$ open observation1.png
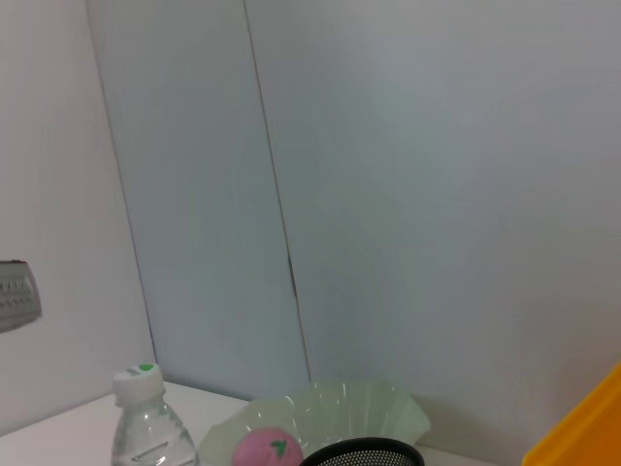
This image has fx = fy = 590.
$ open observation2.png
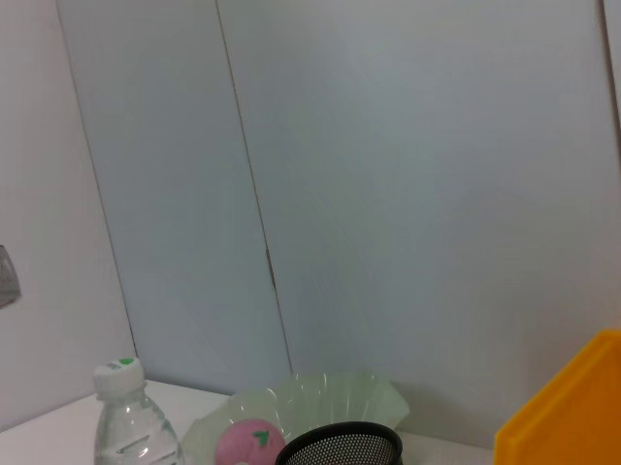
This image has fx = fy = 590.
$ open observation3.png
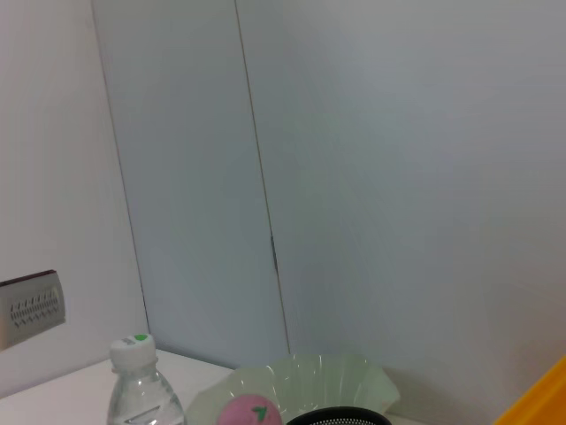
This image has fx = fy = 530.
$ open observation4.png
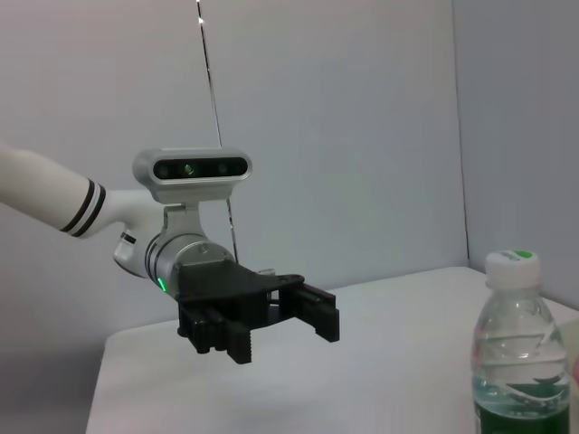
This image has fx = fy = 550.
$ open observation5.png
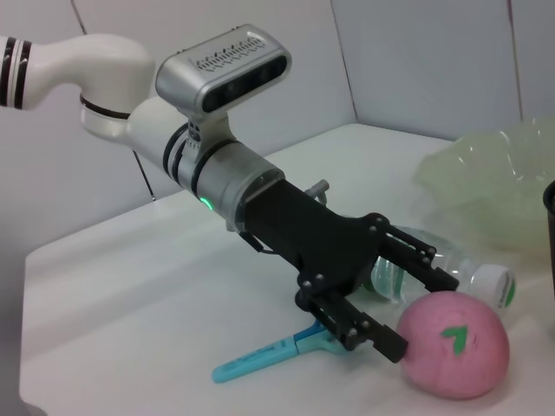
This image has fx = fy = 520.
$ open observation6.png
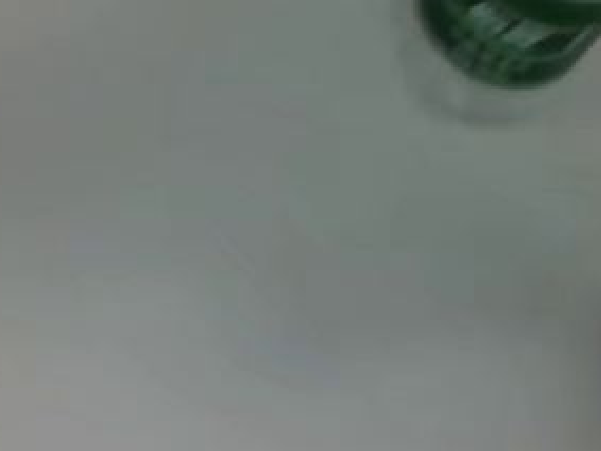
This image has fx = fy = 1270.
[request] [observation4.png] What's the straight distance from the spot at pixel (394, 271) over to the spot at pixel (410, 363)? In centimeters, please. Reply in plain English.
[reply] That's roughly 33.6 cm.
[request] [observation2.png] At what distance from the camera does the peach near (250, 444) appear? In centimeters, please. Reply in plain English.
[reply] Approximately 53.7 cm.
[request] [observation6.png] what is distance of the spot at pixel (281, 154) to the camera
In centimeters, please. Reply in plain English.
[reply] 40.1 cm or so.
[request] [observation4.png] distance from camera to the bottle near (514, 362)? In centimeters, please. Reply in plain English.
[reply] I'd estimate 34.4 cm.
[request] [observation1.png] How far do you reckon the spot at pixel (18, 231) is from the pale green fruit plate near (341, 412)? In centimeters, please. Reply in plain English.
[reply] roughly 54.6 cm
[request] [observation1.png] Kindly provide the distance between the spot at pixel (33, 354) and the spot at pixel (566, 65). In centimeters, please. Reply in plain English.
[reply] Just about 80.4 cm.
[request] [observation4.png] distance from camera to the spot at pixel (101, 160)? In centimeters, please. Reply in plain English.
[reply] The spot at pixel (101, 160) sits about 78.7 cm away.
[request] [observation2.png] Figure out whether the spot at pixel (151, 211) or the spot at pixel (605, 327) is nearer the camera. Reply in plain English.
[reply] The spot at pixel (605, 327) is nearer the lens.
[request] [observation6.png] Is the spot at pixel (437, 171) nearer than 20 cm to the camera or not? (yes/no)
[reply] no
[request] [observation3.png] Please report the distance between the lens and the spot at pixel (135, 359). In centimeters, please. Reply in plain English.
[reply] It's roughly 38.7 cm from the lens.
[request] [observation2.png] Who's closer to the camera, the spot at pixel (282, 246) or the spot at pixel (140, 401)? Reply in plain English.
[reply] Should be the spot at pixel (140, 401).
